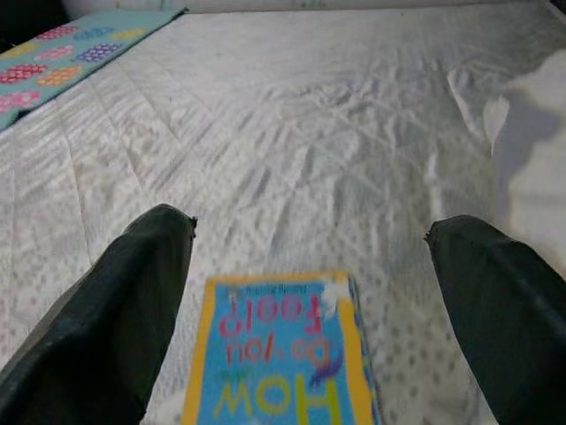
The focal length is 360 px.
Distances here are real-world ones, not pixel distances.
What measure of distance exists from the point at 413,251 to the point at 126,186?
45.7 cm

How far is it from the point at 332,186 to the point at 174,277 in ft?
1.569

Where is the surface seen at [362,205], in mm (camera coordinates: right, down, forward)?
(113, -5, 515)

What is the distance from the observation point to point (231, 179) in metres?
0.586

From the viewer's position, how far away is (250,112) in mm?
754

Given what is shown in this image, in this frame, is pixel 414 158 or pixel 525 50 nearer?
pixel 414 158

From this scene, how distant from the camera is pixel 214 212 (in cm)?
53.0

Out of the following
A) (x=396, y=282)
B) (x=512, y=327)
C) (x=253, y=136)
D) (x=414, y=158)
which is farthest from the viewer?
(x=253, y=136)

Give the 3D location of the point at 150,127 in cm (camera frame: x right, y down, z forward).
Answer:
(-27.4, -16.9, 74.7)

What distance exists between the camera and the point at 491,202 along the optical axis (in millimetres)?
505

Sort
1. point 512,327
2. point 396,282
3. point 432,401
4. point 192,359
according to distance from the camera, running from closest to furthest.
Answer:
point 512,327
point 432,401
point 192,359
point 396,282

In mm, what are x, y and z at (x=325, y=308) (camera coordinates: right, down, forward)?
(46, 107, 390)

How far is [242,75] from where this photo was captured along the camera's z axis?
0.905 m

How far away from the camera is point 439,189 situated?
53.0cm

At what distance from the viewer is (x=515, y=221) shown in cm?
35.4

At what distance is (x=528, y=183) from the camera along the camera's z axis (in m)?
0.364

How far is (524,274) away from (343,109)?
701 millimetres

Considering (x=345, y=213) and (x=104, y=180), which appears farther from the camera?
(x=104, y=180)

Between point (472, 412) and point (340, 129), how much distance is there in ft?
1.601

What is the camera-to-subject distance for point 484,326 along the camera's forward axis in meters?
0.078

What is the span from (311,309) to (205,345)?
0.116m

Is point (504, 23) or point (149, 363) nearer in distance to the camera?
point (149, 363)

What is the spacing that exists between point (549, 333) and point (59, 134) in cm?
90.2
